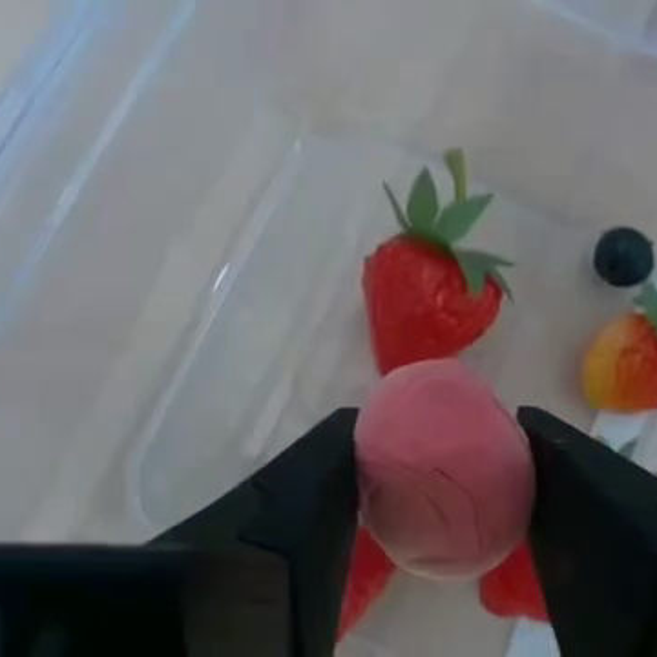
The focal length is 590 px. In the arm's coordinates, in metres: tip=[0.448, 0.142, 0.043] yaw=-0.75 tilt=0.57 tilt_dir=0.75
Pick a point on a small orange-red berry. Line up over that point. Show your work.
Small orange-red berry: at (632, 364)
Spot straight below the gripper: (430, 437)
Error right in the picture ≈ 0.054 m
Error up in the picture ≈ 0.019 m
Picture right, in the arm's axes = (cos(yaw), sin(yaw)) = (cos(-0.75), sin(-0.75)) = (0.732, -0.682)
Picture up, in the arm's axes = (-sin(yaw), cos(yaw)) = (0.682, 0.732)
Move = error right × picture right + error up × picture up = 0.054 × (0.732, -0.682) + 0.019 × (0.682, 0.732) = (0.052, -0.023) m
Goal = tip + move = (0.448, 0.142) + (0.052, -0.023) = (0.500, 0.119) m
Length of the move = √(0.052² + (-0.023)²) = 0.057 m
Lined up to begin with (within 0.02 m)? 0.057 ≥ 0.02, so no
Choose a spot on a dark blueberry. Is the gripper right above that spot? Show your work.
Dark blueberry: at (625, 256)
Spot straight below the gripper: (430, 437)
Error right in the picture ≈ 0.058 m
Error up in the picture ≈ 0.049 m
Picture right, in the arm's axes = (cos(yaw), sin(yaw)) = (cos(-0.75), sin(-0.75)) = (0.732, -0.682)
Picture up, in the arm's axes = (-sin(yaw), cos(yaw)) = (0.682, 0.732)
Move = error right × picture right + error up × picture up = 0.058 × (0.732, -0.682) + 0.049 × (0.682, 0.732) = (0.076, -0.004) m
Goal = tip + move = (0.448, 0.142) + (0.076, -0.004) = (0.524, 0.138) m
Length of the move = √(0.076² + (-0.004)²) = 0.076 m
Lined up (within 0.02 m)? 0.076 ≥ 0.02, so no
